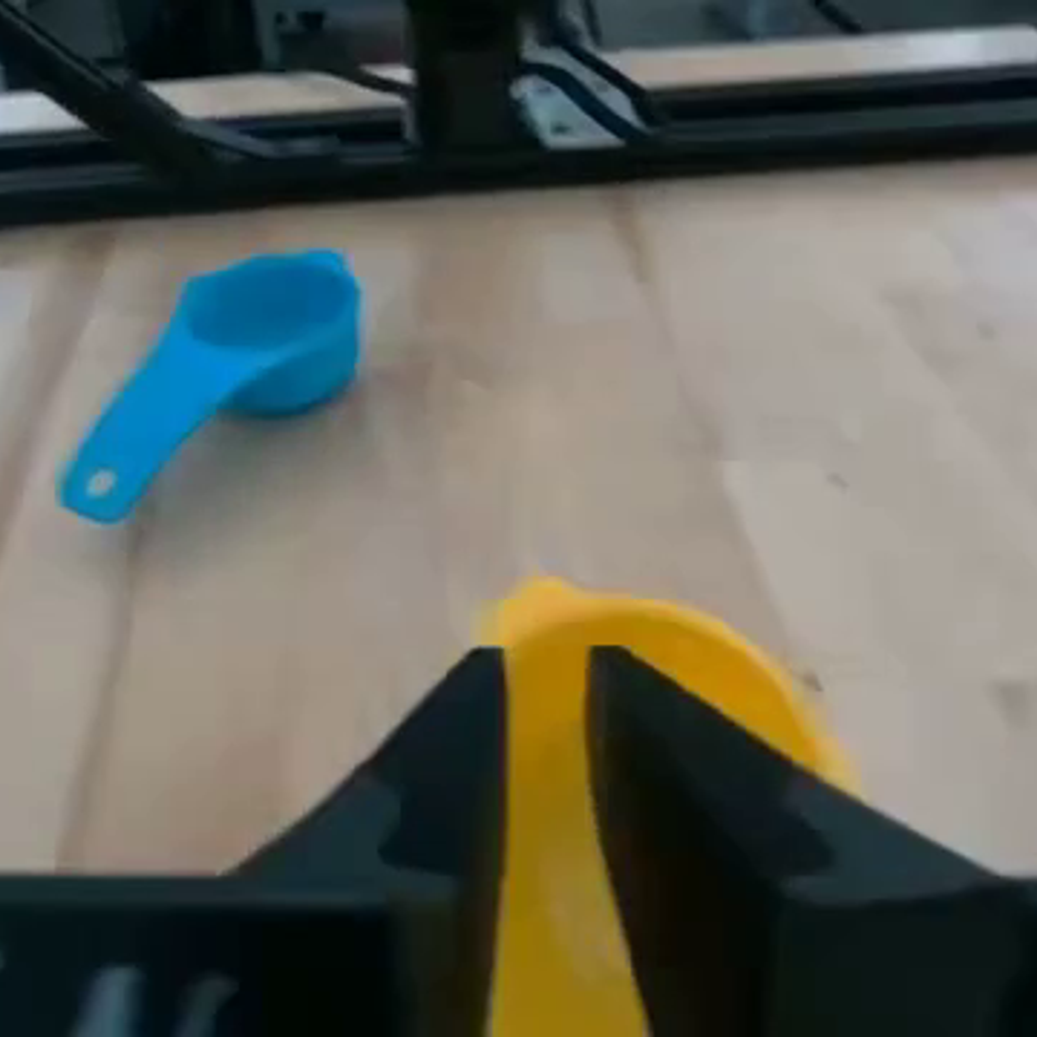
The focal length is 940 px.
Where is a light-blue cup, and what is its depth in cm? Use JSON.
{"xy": [252, 358], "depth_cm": 30.4}
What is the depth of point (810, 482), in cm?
29.8
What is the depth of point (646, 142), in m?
0.443
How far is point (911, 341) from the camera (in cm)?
35.0
